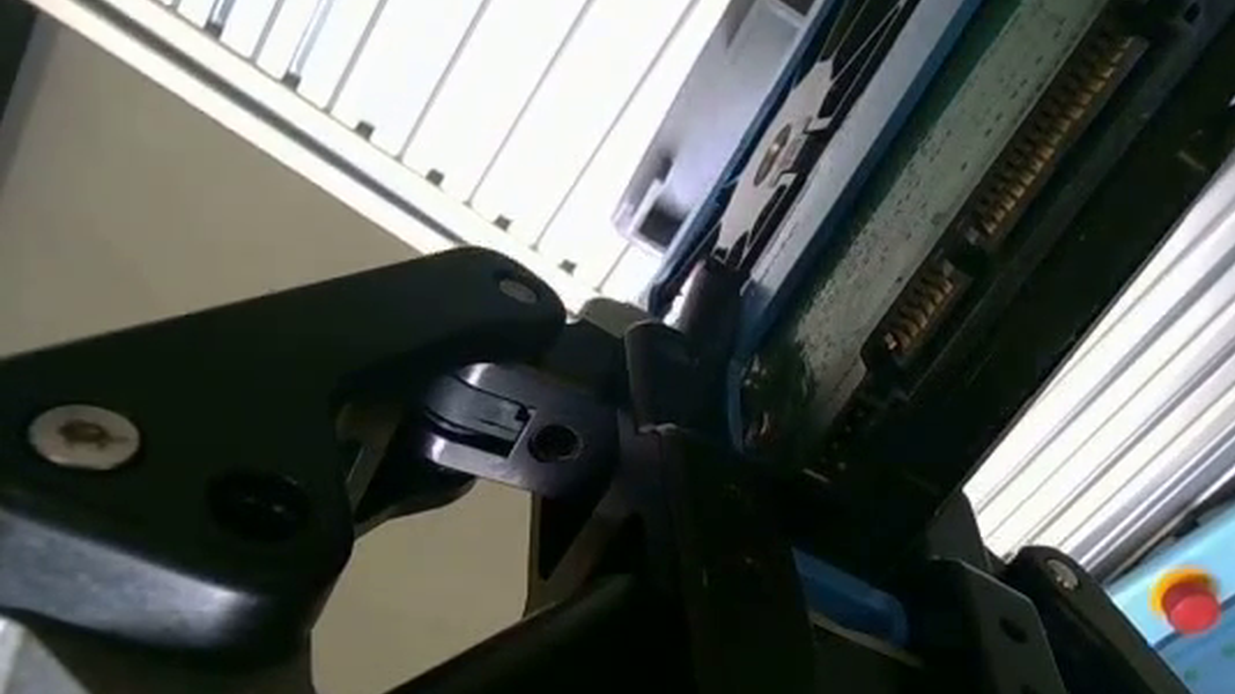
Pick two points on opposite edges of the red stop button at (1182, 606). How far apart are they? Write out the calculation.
Real span ≈ 3.1 cm
Edges: (1162, 606), (1219, 606)
Apparent span = 1219 - 1162 = 57 px
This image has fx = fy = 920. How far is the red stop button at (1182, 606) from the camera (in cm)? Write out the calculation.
Distance = focal length * real span / apparent span = 920 * 3.1 / 57 = 50.0 cm
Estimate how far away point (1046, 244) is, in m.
0.10
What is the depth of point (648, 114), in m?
0.45
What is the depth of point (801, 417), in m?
0.12
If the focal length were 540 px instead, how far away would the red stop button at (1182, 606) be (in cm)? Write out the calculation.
Distance = focal length * real span / apparent span = 540 * 3.1 / 57 = 29.4 cm
